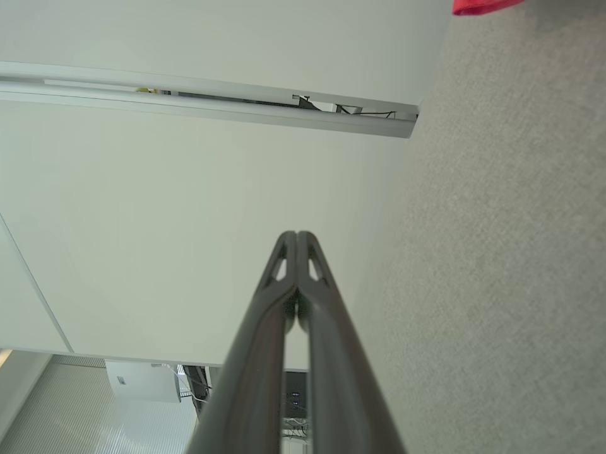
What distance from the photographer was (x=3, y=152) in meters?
0.669

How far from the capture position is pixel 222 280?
3.029ft

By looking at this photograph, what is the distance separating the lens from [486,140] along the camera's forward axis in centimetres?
20.5

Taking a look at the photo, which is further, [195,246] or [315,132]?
[195,246]

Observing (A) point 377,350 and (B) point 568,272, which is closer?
(B) point 568,272

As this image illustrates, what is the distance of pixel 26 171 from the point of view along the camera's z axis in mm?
700

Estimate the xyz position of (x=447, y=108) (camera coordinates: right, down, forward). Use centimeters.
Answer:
(12.8, -10.5, 27.0)

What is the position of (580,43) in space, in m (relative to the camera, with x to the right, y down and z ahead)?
(0.132, -0.087, 0.139)

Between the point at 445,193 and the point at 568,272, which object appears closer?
the point at 568,272

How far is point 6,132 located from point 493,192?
0.903 m

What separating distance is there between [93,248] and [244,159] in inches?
20.41

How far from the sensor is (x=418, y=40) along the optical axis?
1.809ft

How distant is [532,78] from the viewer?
0.169 meters

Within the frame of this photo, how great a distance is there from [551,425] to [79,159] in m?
0.863

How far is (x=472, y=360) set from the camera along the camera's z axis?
20.0cm

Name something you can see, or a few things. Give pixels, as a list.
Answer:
- garment (481, 4)

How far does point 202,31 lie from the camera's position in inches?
21.25

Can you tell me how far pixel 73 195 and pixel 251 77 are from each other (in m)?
0.530
